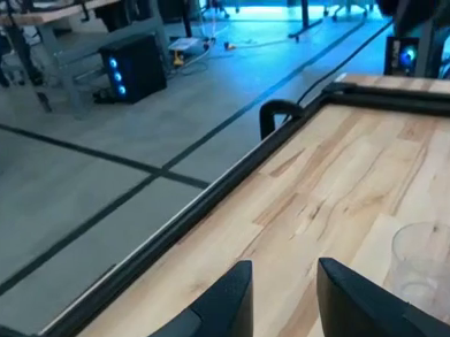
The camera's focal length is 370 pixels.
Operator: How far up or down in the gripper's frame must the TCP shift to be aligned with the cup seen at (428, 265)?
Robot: 153 mm down
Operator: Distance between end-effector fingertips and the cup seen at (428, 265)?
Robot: around 386 mm
